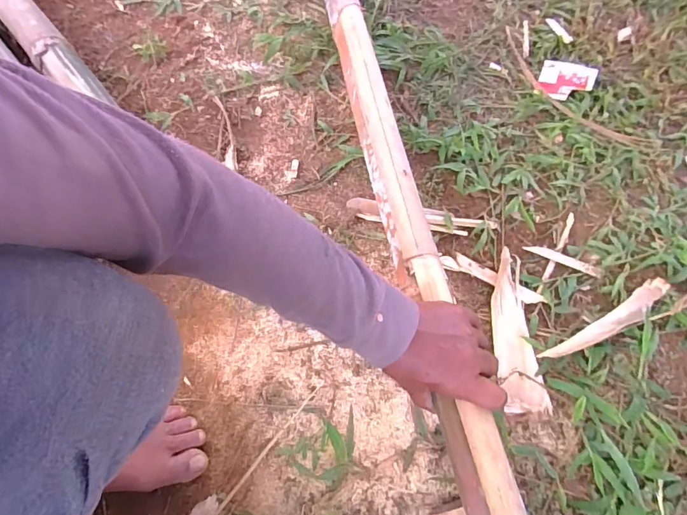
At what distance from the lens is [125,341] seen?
22.1cm

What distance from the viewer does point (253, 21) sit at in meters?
0.84

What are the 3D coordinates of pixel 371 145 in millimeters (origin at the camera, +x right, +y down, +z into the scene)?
(38, -153, 607)

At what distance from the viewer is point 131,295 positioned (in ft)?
0.77

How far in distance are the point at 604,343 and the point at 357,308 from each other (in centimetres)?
43.0

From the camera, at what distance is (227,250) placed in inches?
12.10

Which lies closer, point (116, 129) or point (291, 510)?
point (116, 129)

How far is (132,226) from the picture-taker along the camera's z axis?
0.24m

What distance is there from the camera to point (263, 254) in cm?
31.6

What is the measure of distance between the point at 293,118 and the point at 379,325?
1.592ft

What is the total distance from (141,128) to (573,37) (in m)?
0.89

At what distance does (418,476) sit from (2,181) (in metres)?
0.52

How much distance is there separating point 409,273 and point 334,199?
25.5 centimetres

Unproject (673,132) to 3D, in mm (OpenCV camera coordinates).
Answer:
(575, -217, 772)

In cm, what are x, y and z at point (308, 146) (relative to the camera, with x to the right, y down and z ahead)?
(-5.8, -18.4, 73.5)

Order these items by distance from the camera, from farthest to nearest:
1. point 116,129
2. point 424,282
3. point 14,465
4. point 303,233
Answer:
point 424,282
point 303,233
point 116,129
point 14,465

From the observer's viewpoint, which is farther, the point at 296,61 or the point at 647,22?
the point at 647,22

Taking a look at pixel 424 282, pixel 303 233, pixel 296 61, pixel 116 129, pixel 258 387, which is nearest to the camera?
pixel 116 129

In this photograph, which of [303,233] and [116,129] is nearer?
[116,129]

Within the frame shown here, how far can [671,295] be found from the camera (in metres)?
0.62

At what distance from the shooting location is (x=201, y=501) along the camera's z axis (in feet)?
1.69

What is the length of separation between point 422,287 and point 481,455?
0.17 m

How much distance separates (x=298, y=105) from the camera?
2.503ft
